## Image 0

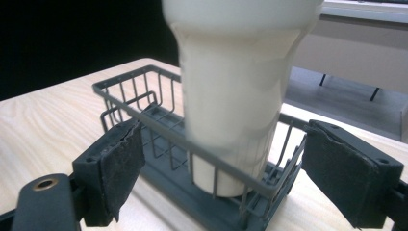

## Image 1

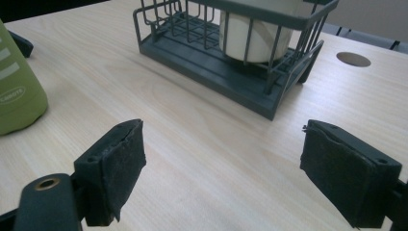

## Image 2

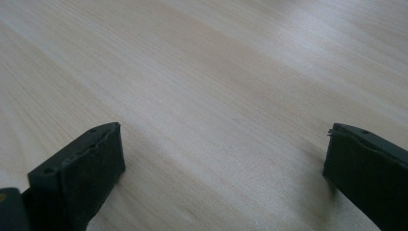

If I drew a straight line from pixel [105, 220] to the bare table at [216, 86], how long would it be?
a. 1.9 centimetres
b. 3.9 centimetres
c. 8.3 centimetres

c

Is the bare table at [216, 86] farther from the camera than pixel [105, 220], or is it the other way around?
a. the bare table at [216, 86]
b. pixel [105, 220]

a

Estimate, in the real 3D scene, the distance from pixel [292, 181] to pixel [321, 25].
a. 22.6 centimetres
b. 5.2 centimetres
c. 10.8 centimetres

c

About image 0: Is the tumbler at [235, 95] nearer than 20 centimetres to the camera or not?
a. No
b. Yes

b

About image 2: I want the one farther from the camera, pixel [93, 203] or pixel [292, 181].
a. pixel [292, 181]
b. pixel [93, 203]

a

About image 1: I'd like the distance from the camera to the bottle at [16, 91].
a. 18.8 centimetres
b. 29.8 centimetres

a

